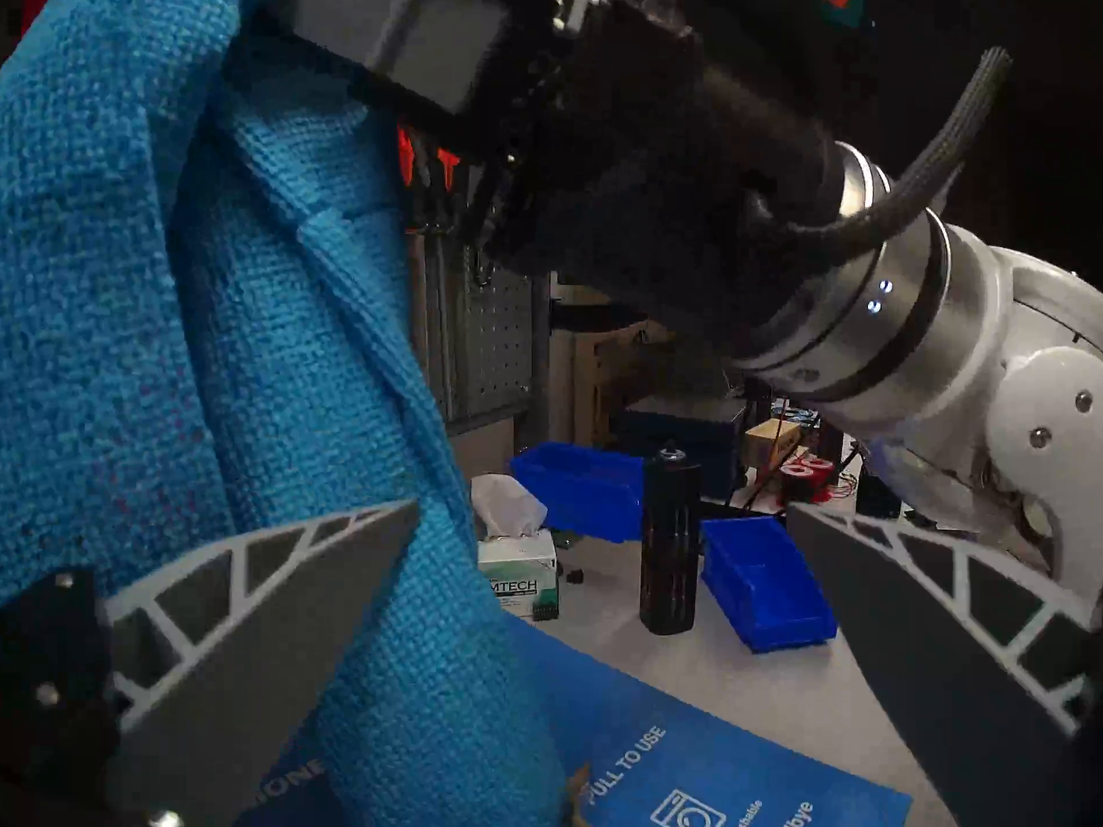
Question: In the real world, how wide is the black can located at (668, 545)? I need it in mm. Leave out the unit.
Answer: 67

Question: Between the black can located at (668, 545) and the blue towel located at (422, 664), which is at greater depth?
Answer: black can

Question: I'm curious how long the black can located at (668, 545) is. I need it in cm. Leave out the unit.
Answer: 22.0

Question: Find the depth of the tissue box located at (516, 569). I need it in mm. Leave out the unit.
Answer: 632

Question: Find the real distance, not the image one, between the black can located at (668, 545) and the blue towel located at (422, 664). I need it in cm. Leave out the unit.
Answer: 52.4

